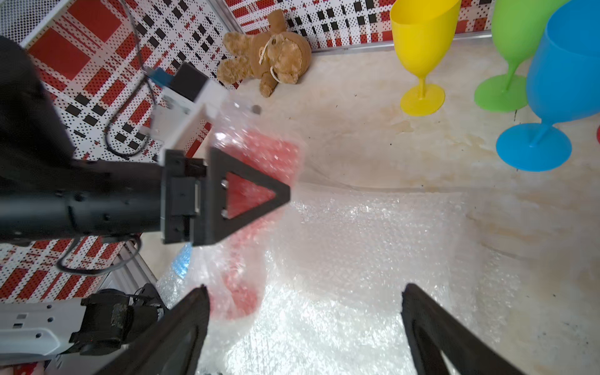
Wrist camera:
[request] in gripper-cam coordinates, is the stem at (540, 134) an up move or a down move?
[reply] up
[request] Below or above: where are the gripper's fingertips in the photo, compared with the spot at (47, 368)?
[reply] above
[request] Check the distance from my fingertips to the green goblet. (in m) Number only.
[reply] 0.346
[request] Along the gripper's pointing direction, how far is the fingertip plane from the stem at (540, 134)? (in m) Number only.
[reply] 0.225
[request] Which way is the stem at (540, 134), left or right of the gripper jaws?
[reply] right
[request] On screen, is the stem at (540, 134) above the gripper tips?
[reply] yes
